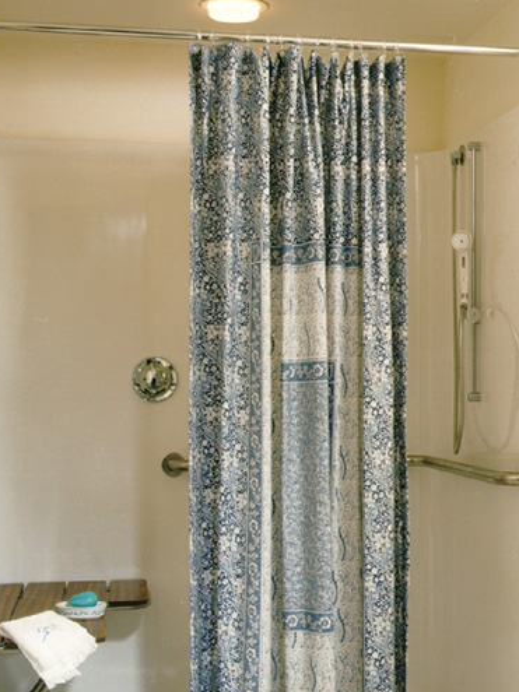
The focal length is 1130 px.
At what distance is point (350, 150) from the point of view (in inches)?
113

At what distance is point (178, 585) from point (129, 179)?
4.15 feet

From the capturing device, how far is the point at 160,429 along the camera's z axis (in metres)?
3.54

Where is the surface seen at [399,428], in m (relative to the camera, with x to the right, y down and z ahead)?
(0.36, 0.21, 2.86)

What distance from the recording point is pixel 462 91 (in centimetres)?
358

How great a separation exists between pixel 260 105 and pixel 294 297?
1.55 ft

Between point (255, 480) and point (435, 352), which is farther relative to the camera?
point (435, 352)

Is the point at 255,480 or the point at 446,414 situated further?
the point at 446,414

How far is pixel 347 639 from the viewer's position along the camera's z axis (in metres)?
2.83

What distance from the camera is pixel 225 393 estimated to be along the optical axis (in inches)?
109

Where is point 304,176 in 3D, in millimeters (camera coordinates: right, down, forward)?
(114, -418, 2847)

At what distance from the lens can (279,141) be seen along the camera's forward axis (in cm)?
287

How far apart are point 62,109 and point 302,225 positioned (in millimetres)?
1116

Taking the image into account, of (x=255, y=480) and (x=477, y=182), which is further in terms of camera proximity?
(x=477, y=182)

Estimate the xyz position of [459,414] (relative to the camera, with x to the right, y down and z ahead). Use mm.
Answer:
(601, 205, 3344)

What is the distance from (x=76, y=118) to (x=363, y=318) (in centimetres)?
128

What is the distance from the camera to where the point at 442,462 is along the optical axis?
341 cm

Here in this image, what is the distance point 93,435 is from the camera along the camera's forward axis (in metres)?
3.51

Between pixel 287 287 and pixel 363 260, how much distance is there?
0.20 m

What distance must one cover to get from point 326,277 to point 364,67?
535 millimetres

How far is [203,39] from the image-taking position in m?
2.86
